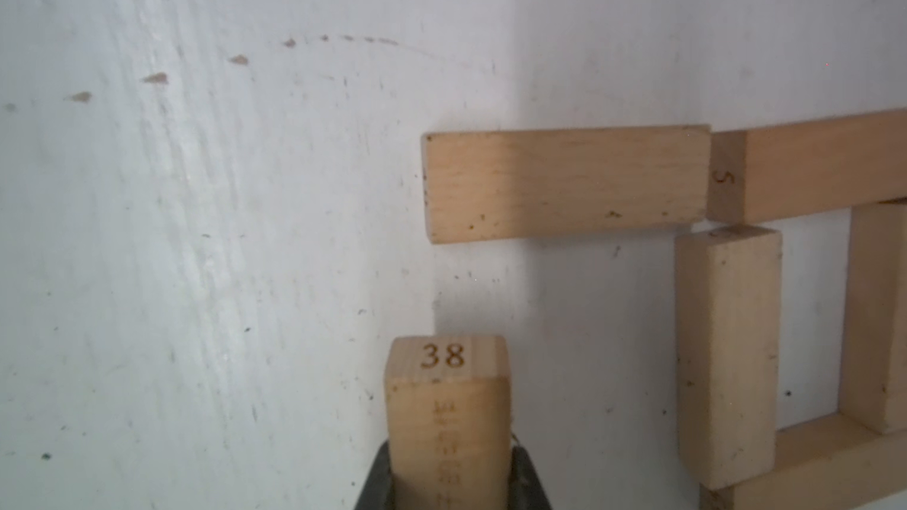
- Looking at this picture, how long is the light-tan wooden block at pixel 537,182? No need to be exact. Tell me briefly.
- Physically, the light-tan wooden block at pixel 537,182 is about 0.07 m in length.
